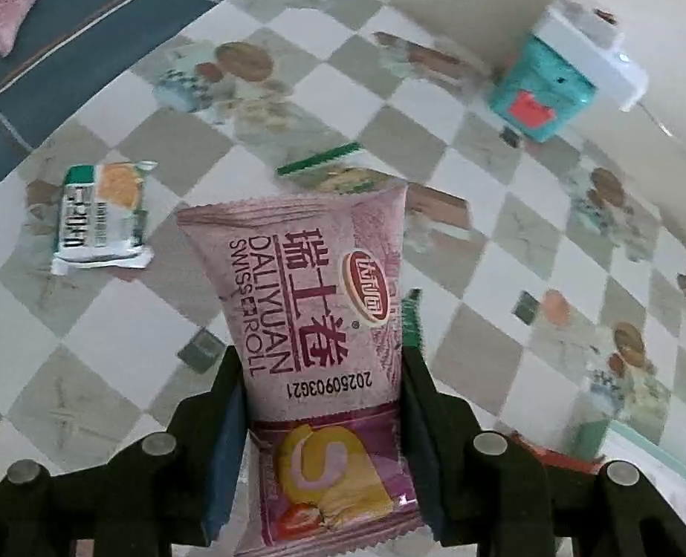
<question>Find the distance between the white-green biscuit pack at (x=101, y=215) and the camera. I need it in centimetres.</question>
<answer>Roughly 23.9 centimetres.</answer>
<question>Less than 20 centimetres between the lens and the white power strip at (x=591, y=48)?</question>
<answer>No.</answer>
<question>How far is the teal box at (x=542, y=96) from where the picture was taken in centimetres?</question>
<answer>Roughly 36.0 centimetres.</answer>
<question>What is the depth value of the surface at (x=390, y=549) in centimetres?</question>
<answer>Roughly 24.8 centimetres.</answer>
<question>The surface at (x=214, y=77) and the surface at (x=237, y=394): which of them is farther from the lens?</question>
<answer>The surface at (x=214, y=77).</answer>
<question>Could you estimate how far the surface at (x=255, y=299) is from the camera in centimetres?</question>
<answer>Roughly 10.4 centimetres.</answer>
